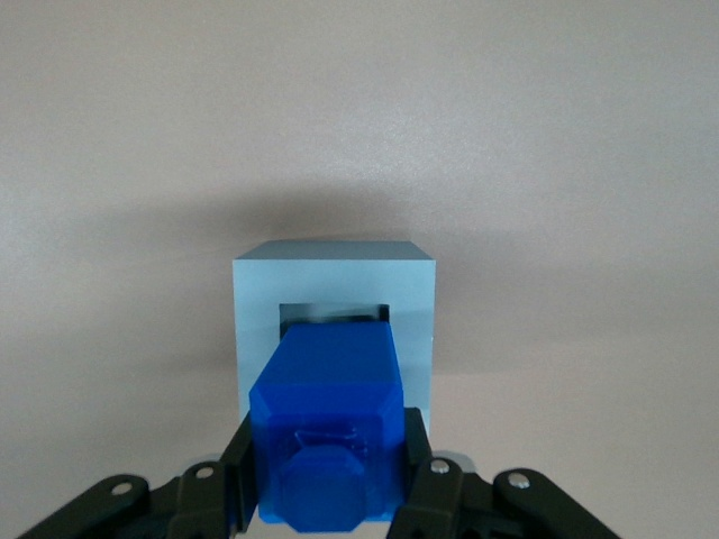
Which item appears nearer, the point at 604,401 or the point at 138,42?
the point at 138,42

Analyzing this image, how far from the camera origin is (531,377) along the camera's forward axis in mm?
287

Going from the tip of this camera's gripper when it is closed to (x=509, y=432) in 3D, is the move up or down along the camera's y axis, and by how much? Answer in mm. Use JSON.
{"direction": "down", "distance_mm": 57}

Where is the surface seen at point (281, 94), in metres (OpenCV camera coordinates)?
(-0.048, -0.102, 0.251)

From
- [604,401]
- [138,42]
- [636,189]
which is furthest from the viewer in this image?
[604,401]

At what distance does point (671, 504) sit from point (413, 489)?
0.317m

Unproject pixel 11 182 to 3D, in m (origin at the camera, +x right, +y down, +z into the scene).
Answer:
(-0.210, -0.052, 0.255)

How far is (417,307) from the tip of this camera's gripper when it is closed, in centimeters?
6.3

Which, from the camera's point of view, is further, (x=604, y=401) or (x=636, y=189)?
(x=604, y=401)

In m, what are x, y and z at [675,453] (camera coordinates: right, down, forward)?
(0.217, 0.128, 0.299)

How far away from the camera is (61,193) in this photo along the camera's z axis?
0.843ft

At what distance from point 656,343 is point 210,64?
0.331 metres

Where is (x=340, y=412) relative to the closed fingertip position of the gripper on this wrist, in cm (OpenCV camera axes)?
(0.3, -1.2, -3.1)

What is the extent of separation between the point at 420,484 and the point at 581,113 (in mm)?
245

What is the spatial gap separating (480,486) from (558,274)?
0.202 meters

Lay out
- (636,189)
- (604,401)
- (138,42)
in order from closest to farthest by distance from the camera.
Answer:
(138,42) < (636,189) < (604,401)

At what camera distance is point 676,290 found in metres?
0.279

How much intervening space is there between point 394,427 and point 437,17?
228mm

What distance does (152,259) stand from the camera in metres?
0.266

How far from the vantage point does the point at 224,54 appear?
0.247 m

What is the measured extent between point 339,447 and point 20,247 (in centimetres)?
25.4

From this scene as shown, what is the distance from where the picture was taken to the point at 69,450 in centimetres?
28.5

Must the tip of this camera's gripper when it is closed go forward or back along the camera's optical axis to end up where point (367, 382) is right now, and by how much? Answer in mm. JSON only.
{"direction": "back", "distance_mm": 21}

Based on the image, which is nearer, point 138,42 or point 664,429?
point 138,42

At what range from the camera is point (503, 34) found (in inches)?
9.82

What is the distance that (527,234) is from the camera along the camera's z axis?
0.270m

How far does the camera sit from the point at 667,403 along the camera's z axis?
293 mm
